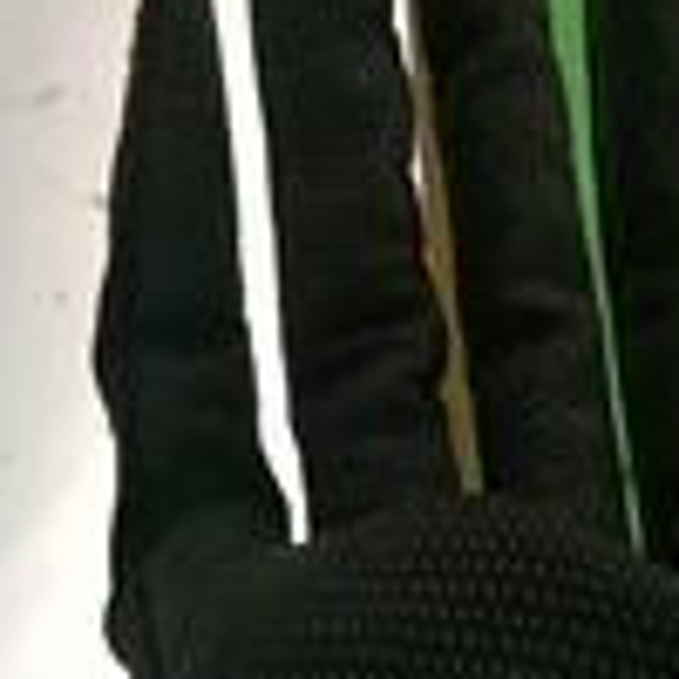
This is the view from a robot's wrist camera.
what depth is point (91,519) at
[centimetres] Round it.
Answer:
21 cm.
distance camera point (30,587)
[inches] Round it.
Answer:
8 in.
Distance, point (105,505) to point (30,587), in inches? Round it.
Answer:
1 in.
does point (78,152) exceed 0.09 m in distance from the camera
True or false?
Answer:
True.
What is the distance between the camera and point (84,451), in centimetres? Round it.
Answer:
21 cm.
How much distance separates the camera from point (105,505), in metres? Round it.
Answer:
0.21 m.
